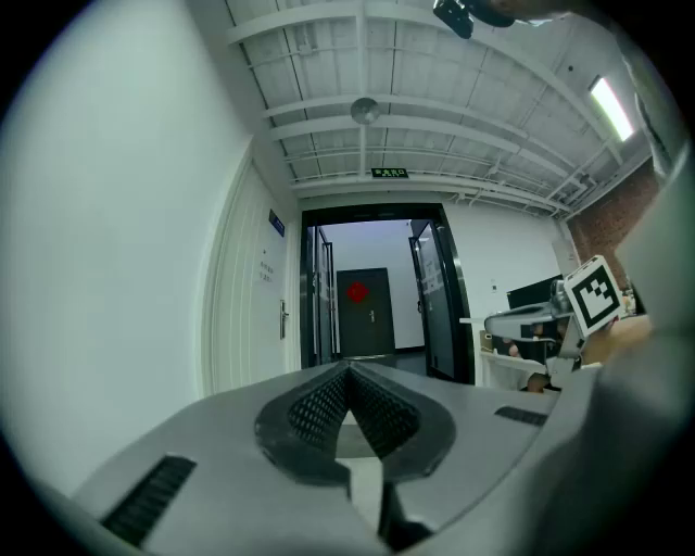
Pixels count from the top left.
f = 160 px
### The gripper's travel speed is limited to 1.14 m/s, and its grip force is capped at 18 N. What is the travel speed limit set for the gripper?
The travel speed limit is 1.14 m/s.

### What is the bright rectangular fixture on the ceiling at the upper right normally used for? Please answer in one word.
Lighting

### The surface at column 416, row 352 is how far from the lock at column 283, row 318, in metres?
3.86 m

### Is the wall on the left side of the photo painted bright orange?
No, it is not.

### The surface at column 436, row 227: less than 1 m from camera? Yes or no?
no

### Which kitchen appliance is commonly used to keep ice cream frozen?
A freezer.

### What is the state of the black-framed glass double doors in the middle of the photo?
The black-framed glass double doors are open.

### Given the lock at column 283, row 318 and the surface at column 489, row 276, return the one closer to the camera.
the lock at column 283, row 318

